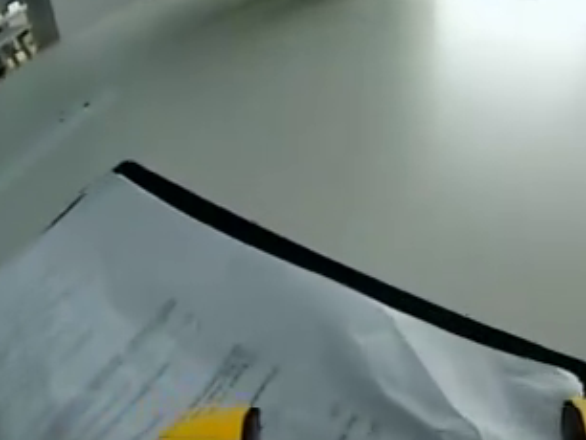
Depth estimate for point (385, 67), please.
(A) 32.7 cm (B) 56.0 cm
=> (A)
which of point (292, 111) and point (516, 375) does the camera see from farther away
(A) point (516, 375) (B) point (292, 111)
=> (B)
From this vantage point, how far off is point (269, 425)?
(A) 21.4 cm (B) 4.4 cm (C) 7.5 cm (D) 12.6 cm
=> (D)
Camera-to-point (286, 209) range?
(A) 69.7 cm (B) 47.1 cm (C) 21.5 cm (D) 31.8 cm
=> (C)
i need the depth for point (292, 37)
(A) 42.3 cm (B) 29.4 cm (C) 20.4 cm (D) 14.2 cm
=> (A)
